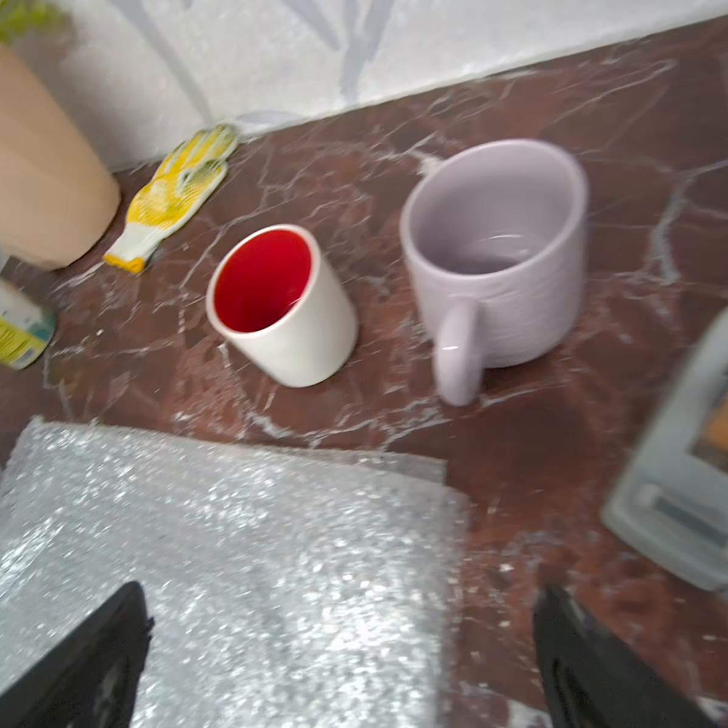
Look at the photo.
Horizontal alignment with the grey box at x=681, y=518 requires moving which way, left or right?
Right.

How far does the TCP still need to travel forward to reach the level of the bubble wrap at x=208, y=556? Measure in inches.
5.7 inches.

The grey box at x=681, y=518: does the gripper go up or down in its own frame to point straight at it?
Down.

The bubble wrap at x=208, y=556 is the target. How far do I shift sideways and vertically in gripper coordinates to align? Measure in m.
Left: 0.094 meters, down: 0.159 meters.

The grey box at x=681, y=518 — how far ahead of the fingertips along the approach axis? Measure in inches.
2.4 inches.

